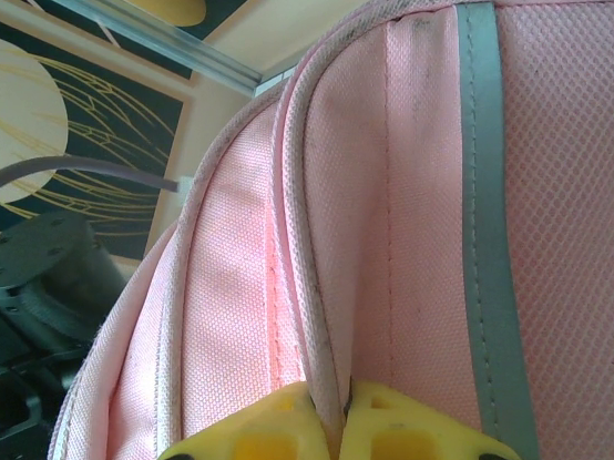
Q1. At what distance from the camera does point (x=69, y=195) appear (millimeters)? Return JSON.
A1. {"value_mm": 731}

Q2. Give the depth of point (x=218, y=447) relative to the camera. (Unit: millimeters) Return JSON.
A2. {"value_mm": 65}

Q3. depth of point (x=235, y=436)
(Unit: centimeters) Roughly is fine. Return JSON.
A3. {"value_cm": 7}

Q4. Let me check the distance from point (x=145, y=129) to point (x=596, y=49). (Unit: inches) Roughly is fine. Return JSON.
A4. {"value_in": 31}

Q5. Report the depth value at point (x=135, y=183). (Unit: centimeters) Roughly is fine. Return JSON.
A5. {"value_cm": 79}

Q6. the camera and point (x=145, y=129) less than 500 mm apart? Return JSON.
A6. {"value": false}

